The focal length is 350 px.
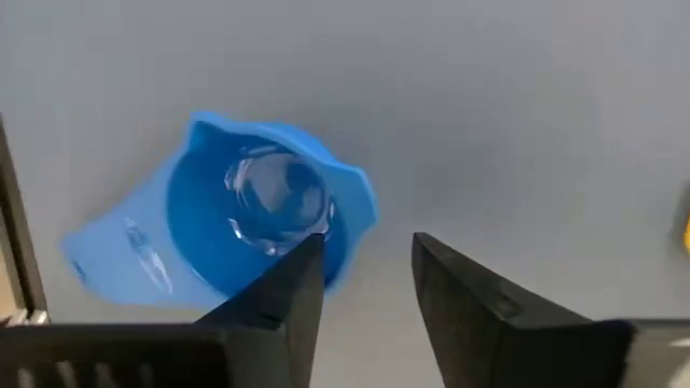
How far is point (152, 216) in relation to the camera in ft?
0.337

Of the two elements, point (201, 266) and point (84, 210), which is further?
point (84, 210)

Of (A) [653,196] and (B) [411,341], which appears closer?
(A) [653,196]

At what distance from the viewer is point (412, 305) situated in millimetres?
118

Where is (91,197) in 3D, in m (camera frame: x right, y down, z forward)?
(-0.100, 0.000, 0.140)

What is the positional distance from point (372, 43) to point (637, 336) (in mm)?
93

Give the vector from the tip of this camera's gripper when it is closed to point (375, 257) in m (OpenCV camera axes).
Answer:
(0.000, 0.001, 0.008)

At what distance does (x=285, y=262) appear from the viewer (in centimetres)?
8.3

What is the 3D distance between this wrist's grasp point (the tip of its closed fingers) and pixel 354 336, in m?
0.036

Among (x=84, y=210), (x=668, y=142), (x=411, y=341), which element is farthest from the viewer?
(x=84, y=210)

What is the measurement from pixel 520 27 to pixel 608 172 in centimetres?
4.7

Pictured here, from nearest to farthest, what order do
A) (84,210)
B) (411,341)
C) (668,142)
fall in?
1. (668,142)
2. (411,341)
3. (84,210)

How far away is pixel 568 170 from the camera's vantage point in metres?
0.099

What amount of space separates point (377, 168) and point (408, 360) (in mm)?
68

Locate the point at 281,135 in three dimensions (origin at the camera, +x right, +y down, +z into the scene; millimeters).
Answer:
(-14, -14, 83)

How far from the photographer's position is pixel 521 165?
0.102 m

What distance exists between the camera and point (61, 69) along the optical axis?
0.131m

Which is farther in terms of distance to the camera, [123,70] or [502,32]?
[123,70]

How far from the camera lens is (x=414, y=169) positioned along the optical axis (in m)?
0.109

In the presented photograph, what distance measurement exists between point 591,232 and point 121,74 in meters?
0.162

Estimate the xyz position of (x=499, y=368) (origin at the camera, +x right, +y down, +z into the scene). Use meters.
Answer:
(0.028, 0.030, 0.062)

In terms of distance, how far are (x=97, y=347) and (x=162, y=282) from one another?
0.081 m

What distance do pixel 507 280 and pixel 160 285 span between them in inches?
3.86

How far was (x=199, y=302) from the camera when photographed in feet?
0.346

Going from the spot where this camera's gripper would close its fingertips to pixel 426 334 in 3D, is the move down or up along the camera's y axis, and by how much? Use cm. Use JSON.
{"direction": "down", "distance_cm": 2.8}

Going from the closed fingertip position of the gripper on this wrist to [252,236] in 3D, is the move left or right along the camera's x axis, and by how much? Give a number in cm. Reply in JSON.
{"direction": "left", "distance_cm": 3.9}

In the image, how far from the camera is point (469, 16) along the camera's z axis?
0.318 feet
